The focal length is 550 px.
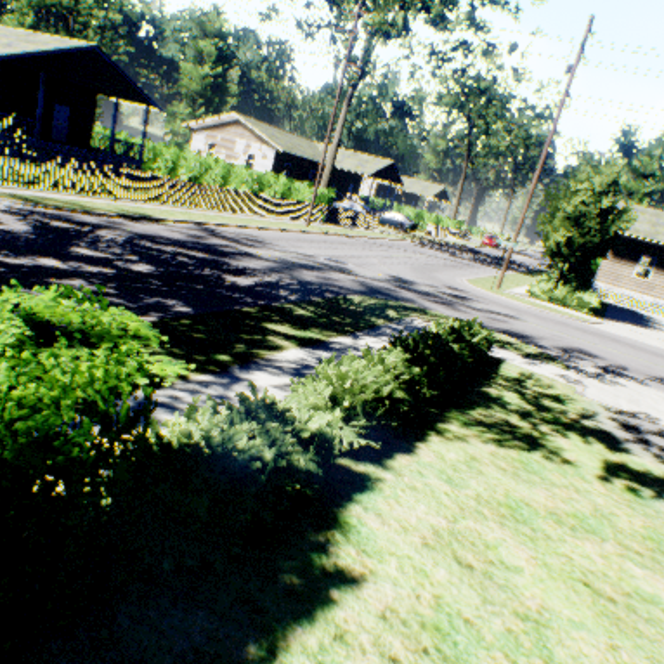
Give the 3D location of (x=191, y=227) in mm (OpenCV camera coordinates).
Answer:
(-5370, -3954, 21336)

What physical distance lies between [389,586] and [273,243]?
64.0ft

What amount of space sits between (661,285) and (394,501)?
122 ft

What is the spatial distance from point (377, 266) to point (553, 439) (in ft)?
53.3

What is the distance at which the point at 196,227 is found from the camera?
71.2 ft

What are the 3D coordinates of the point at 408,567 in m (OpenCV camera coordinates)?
(0.67, 2.06, 4.78)

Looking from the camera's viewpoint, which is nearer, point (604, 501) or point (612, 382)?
point (604, 501)

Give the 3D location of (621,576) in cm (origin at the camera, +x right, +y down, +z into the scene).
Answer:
(291, 246, 552)

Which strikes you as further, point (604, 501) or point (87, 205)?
point (87, 205)

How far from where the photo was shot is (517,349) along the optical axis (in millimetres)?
14493

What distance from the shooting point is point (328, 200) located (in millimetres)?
38767

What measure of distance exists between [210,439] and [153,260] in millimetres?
10544

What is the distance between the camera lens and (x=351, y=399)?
6.44 metres

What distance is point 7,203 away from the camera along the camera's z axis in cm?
1624

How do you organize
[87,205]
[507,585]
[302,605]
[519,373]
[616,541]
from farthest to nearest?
[87,205], [519,373], [616,541], [507,585], [302,605]

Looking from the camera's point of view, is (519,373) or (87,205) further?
(87,205)

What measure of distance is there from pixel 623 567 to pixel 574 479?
6.41 ft

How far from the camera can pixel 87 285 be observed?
10.5m

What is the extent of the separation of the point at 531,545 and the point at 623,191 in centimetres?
7781

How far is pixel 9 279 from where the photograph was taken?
9609 mm

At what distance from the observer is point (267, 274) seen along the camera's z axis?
1614 cm

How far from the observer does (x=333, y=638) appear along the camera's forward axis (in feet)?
12.5

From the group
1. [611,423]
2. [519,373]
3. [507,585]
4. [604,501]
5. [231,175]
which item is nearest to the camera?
[507,585]
